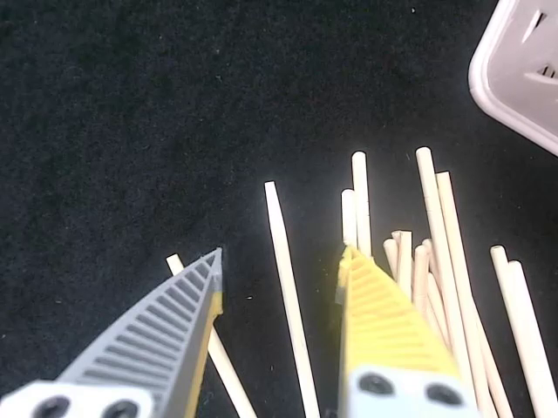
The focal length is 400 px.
Query: Tell me the distance from the viewpoint to the single stick at (288,313). In inches, please. Use a full sentence.
Result: Along the camera's viewing axis, the single stick at (288,313) is 6.4 inches out.
Query: Between the single stick at (288,313) and the spot at (421,138), how far is it? In inches, please. Use a full sentence.
Result: The distance from the spot at (421,138) to the single stick at (288,313) is 3.7 inches.
Query: depth of the spot at (26,363)
In inches, please. Use a full sentence.
Result: The spot at (26,363) appears at a camera distance of 5.9 inches.
